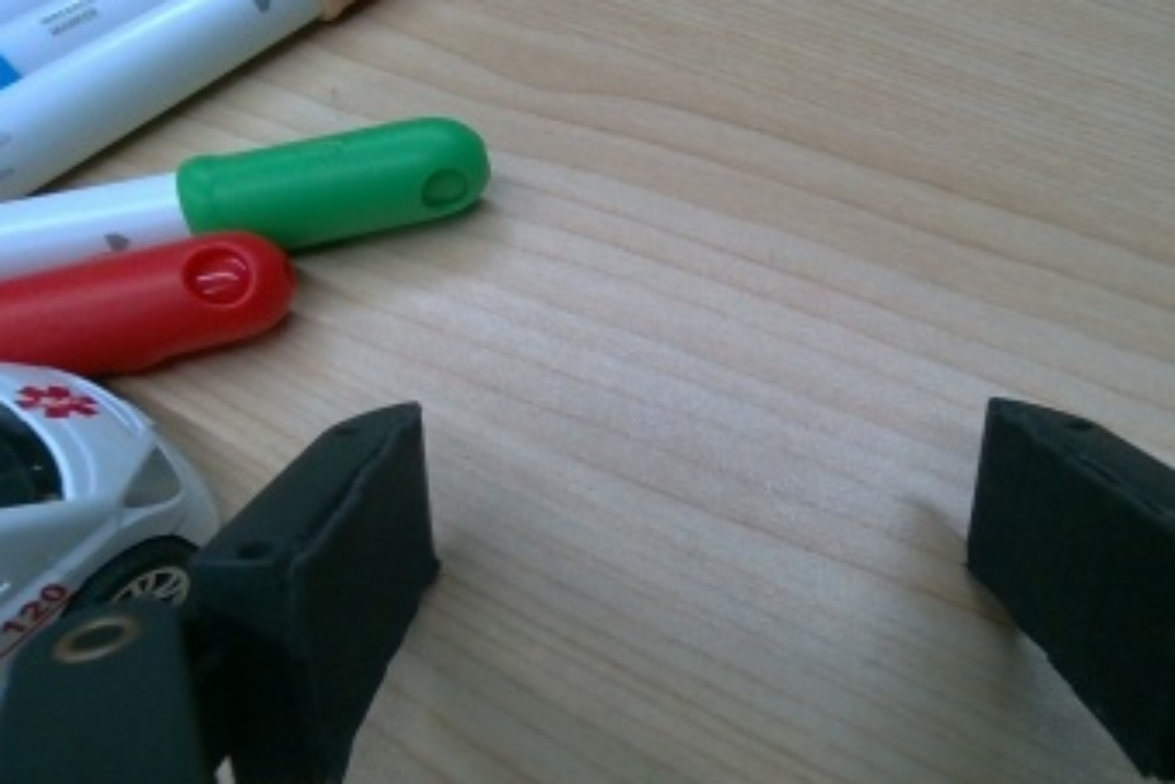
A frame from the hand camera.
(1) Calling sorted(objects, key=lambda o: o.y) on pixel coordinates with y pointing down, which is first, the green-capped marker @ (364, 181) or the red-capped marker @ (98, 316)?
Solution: the green-capped marker
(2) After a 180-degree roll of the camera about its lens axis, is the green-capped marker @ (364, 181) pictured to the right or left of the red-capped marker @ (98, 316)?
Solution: left
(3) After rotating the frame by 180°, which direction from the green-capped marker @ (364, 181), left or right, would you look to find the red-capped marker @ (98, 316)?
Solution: right
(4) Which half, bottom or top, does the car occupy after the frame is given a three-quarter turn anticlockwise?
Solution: top
